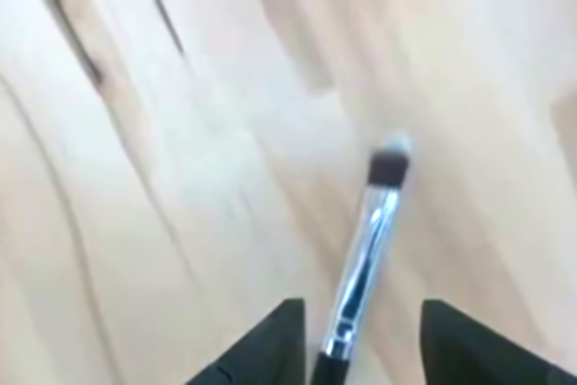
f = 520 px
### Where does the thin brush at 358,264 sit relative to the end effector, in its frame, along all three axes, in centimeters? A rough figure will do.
left: 0 centimetres / up: 0 centimetres / forward: 2 centimetres

